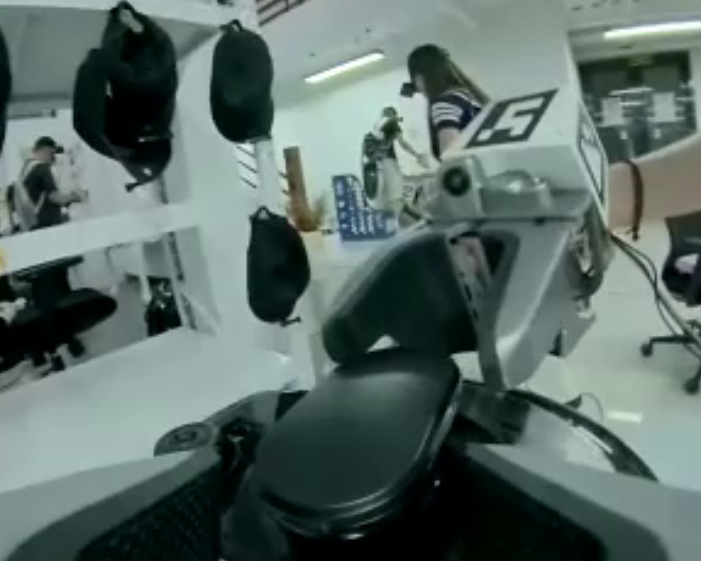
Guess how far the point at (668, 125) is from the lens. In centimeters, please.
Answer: 368.8
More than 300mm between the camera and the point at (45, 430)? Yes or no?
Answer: yes
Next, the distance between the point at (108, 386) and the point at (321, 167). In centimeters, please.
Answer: 459.3
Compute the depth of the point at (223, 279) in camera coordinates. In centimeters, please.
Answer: 123.7
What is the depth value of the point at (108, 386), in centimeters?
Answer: 86.8
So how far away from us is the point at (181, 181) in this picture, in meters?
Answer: 1.136
